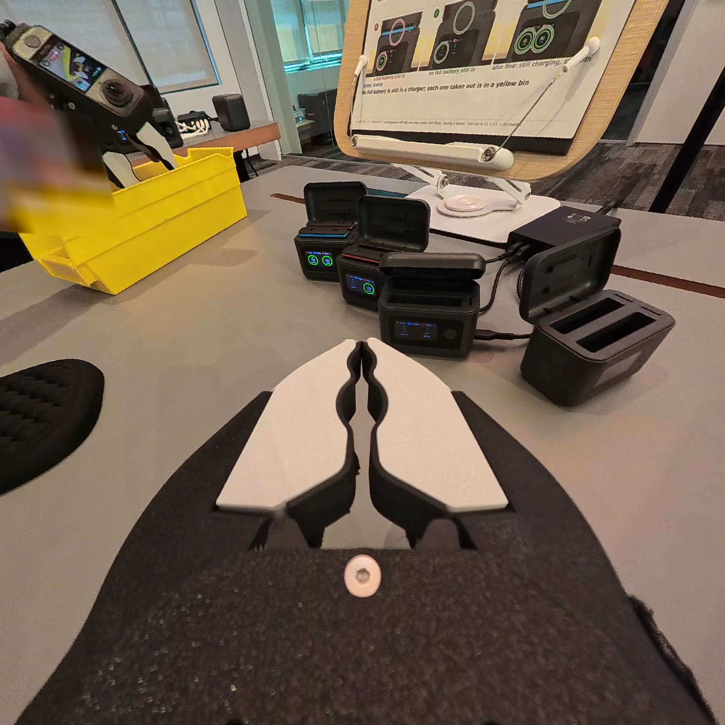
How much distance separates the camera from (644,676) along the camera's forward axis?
43mm

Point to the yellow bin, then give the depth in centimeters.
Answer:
(157,235), 42.3 centimeters

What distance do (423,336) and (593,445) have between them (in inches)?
5.18

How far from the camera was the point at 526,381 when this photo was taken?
0.753 ft

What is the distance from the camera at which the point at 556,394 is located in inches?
8.14

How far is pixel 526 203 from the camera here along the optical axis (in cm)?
44.4

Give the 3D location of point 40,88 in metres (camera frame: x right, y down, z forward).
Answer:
(-0.329, -0.279, 0.310)

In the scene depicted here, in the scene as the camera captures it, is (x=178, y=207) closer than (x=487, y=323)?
No

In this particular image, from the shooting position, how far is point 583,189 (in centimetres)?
215.9

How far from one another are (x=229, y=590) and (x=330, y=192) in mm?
377

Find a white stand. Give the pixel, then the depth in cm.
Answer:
(471,157), 29.2 cm

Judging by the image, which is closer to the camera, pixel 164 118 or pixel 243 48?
pixel 164 118

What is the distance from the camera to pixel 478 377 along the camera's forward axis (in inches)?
9.39

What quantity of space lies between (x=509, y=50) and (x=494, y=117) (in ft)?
0.165

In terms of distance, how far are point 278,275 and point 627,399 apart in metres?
0.367

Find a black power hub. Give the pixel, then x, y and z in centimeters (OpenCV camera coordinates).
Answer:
(565,227), at (22.3, -14.8, 33.5)

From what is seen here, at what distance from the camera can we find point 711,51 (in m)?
2.251

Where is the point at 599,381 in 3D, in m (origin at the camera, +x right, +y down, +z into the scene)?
(0.150, 0.012, 0.192)

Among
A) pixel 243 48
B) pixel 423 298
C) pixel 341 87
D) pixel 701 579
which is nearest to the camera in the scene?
pixel 701 579

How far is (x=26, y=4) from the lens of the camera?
2.327 m
